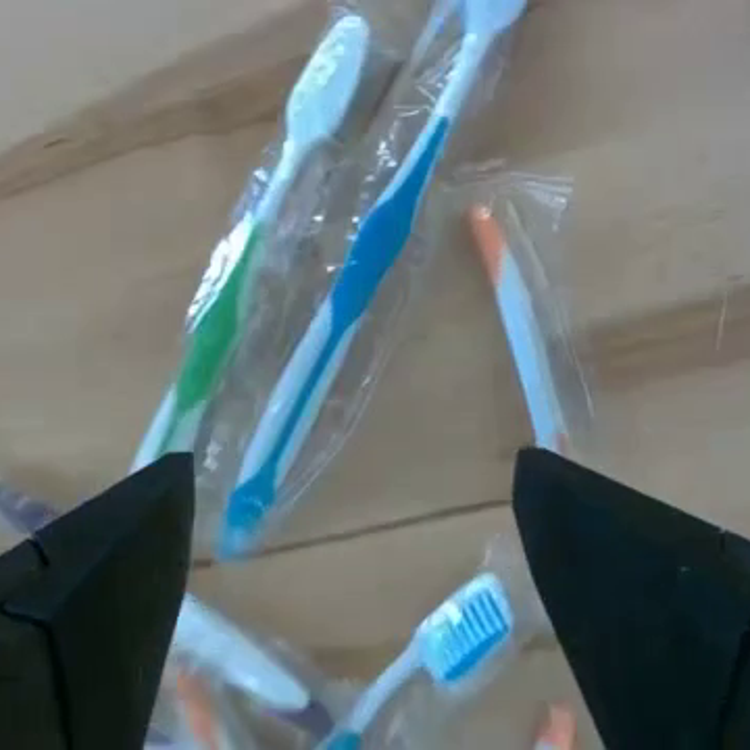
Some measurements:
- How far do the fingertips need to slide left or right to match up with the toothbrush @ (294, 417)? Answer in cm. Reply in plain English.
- 1.4 cm to the left to line up with the toothbrush @ (294, 417).
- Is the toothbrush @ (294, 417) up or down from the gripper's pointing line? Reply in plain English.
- For pointing at the toothbrush @ (294, 417), the required vertical shift in the end effector's frame is down.
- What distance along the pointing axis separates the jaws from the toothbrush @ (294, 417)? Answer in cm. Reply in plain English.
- 7.4 cm along the approach axis.
